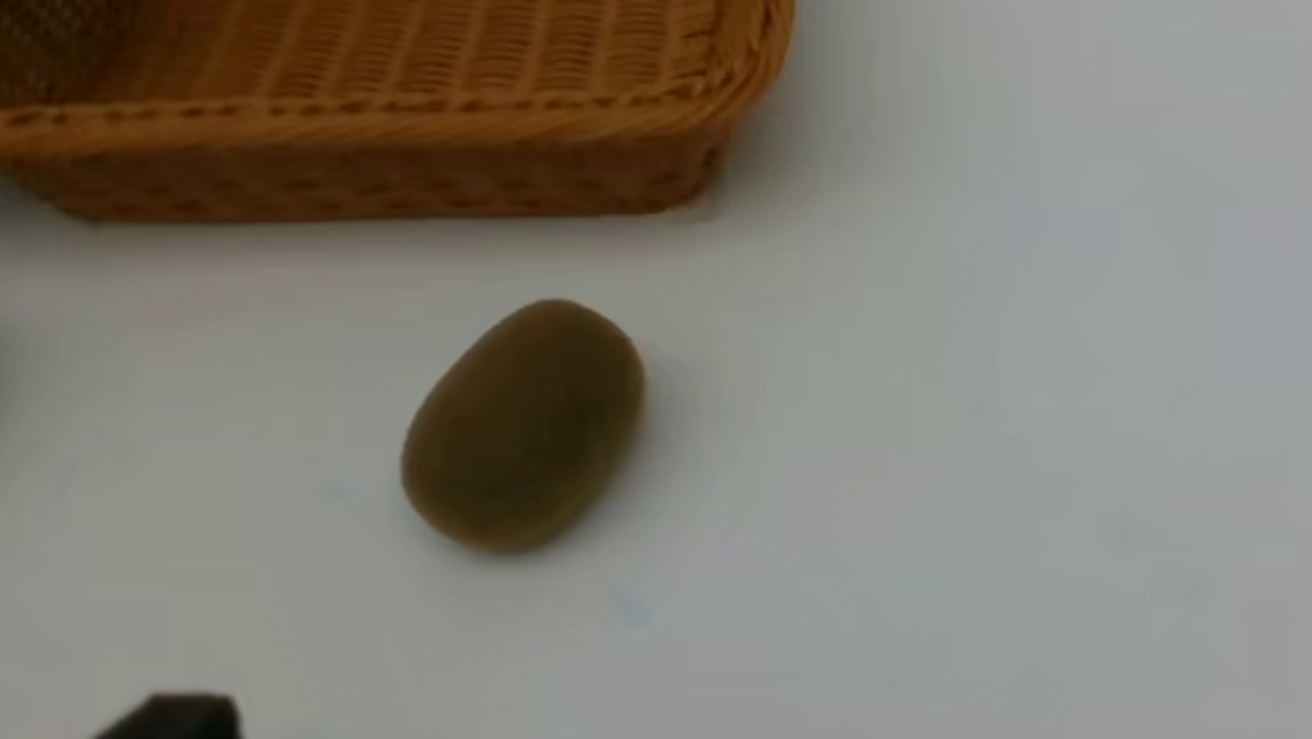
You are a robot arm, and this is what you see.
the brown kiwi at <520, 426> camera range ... 45.5 centimetres
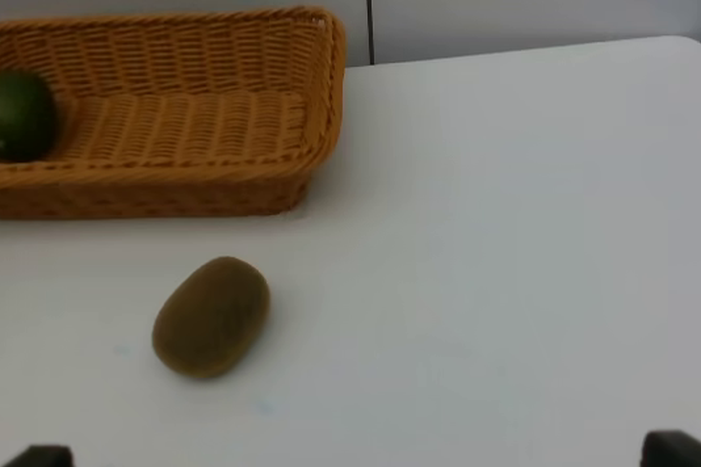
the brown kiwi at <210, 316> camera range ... 45.5 centimetres
